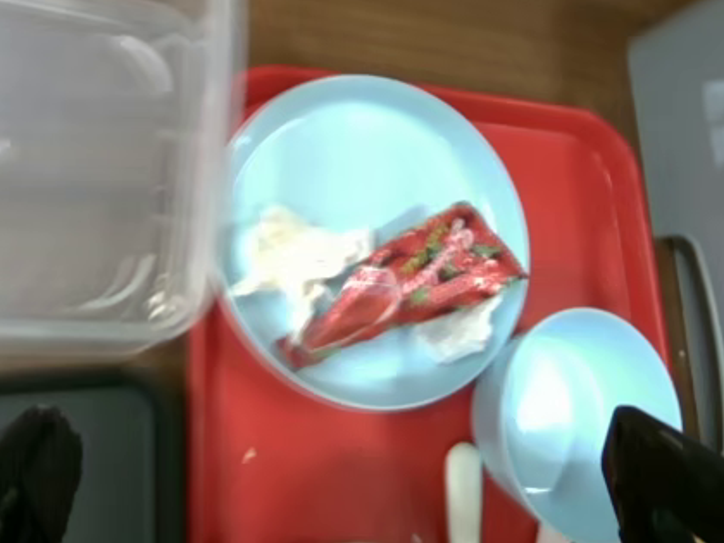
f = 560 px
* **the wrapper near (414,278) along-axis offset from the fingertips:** 186 mm
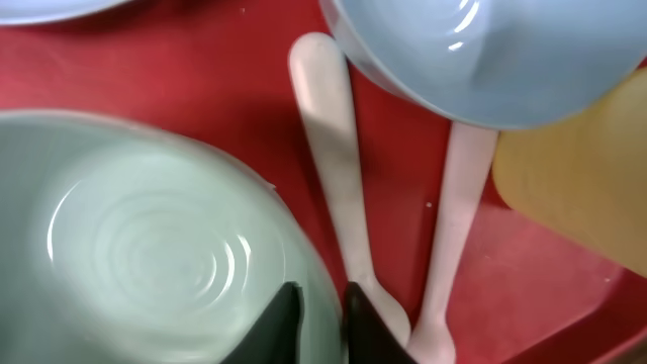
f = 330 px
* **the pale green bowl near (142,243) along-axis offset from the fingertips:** 25 mm
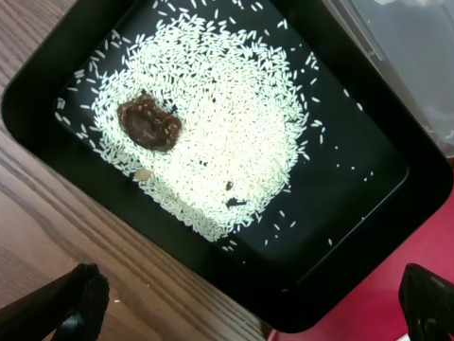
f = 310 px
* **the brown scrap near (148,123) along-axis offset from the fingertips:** 119 mm
